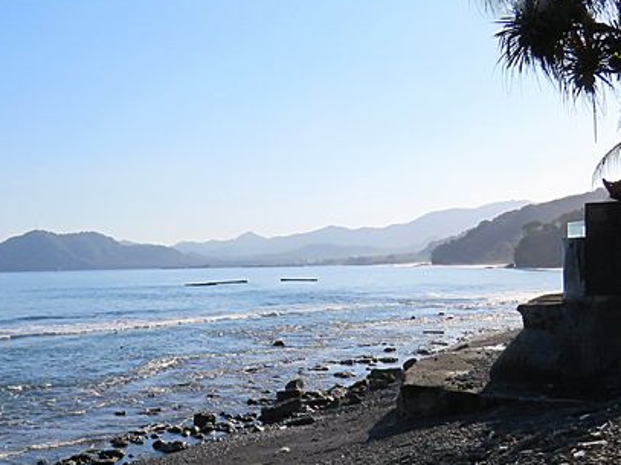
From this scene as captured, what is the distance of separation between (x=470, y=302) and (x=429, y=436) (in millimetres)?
48612

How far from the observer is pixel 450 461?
7077 mm

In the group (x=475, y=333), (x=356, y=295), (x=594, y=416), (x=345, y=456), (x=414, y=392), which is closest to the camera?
(x=594, y=416)

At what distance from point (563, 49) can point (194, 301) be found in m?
60.6

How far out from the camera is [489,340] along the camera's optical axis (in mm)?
15541

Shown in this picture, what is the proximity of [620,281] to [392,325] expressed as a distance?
2876cm

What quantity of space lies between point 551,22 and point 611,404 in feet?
16.6

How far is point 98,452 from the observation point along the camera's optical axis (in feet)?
43.5

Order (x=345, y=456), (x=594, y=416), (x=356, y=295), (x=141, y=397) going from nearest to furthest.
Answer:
(x=594, y=416)
(x=345, y=456)
(x=141, y=397)
(x=356, y=295)

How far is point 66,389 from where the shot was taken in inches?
801

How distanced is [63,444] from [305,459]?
249 inches

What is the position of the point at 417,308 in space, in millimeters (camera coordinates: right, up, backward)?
(7280, -5485, -51747)

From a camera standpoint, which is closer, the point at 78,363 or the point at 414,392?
the point at 414,392

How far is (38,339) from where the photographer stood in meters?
34.1

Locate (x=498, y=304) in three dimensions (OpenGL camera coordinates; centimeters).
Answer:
(1290, -519, -5242)

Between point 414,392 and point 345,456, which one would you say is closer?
point 345,456

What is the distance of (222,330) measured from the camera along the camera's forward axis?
3835 cm

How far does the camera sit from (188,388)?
20650 millimetres

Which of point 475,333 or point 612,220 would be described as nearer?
point 612,220

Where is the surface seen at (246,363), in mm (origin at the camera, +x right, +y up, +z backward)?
(-2332, -4716, -25483)

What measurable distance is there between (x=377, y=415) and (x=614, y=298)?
14.7 ft

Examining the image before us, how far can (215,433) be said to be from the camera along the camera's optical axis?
14880 millimetres

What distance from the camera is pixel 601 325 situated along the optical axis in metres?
10.5
